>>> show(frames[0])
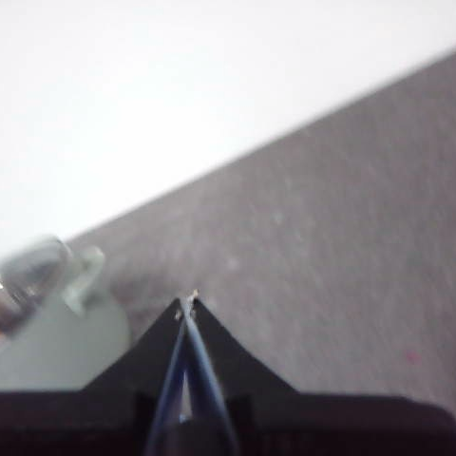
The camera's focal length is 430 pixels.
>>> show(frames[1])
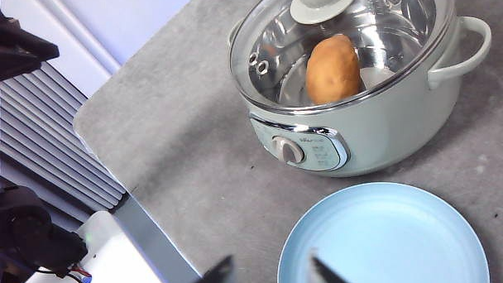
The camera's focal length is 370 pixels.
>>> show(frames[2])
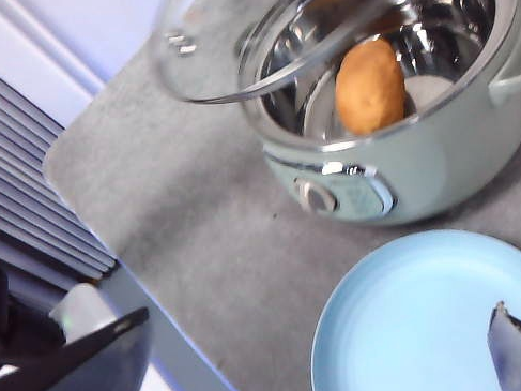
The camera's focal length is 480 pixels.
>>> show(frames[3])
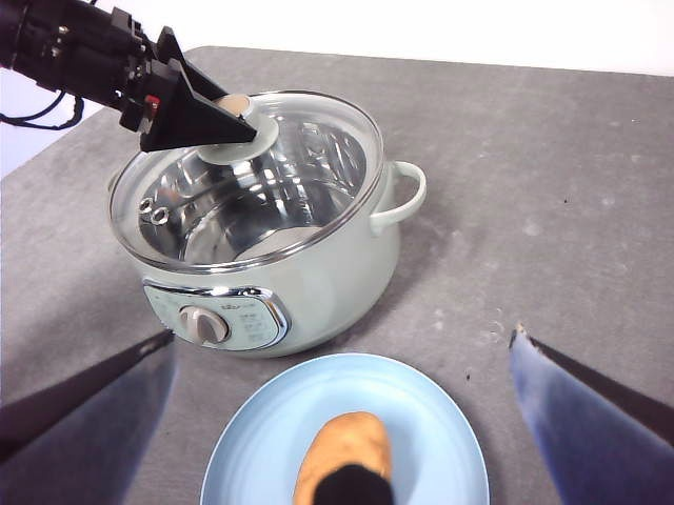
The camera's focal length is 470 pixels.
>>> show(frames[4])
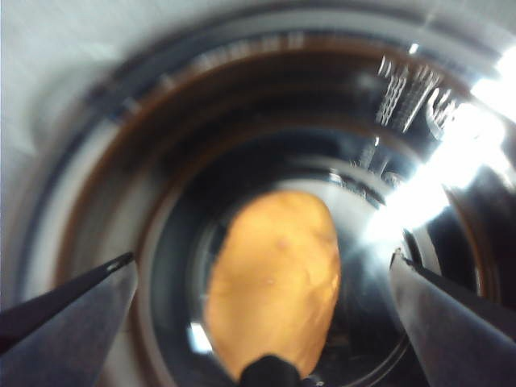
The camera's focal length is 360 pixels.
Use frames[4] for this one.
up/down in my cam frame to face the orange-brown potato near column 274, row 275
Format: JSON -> {"answer": "down"}
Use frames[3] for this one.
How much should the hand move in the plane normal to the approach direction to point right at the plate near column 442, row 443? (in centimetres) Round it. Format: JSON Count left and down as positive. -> {"left_cm": -7, "down_cm": 19}
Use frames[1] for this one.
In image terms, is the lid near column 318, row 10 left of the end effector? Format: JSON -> {"answer": false}
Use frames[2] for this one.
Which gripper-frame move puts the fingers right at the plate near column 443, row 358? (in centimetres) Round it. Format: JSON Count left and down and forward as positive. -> {"left_cm": -9, "down_cm": 16, "forward_cm": 20}
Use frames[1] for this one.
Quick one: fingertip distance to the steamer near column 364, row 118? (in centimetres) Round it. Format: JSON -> {"answer_cm": 26}
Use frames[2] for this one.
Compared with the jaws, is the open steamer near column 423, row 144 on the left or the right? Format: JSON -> {"answer": "right"}
